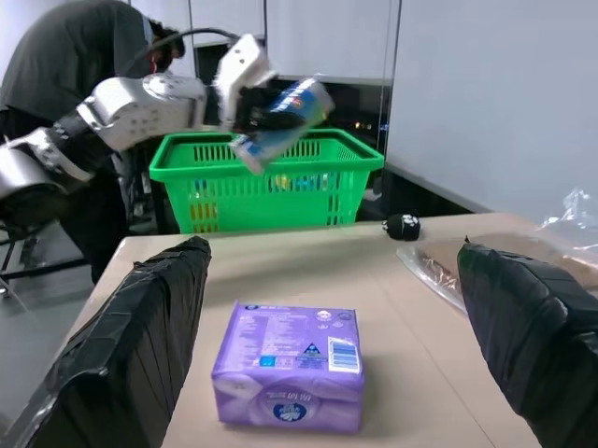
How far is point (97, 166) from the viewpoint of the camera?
0.37 metres

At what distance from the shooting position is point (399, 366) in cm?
35.7

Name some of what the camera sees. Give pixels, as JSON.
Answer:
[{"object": "basket", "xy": [267, 176]}]

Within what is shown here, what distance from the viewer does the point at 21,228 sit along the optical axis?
343 mm

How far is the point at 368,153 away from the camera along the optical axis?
2.220 ft

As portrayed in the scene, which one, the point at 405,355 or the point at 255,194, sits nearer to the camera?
the point at 405,355

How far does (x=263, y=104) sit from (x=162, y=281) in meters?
0.36

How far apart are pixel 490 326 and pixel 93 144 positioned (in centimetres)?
37.8

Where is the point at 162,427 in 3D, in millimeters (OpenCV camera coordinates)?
(-26, 38, 69)

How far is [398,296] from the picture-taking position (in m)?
0.47

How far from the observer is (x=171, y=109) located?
373mm

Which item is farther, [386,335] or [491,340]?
[386,335]

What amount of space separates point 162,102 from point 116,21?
0.88m

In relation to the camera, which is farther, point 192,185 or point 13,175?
point 192,185

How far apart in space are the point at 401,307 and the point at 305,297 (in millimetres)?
118

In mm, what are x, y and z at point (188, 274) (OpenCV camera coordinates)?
(-25, 11, 85)

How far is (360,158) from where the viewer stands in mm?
700

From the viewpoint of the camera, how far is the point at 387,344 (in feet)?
1.26
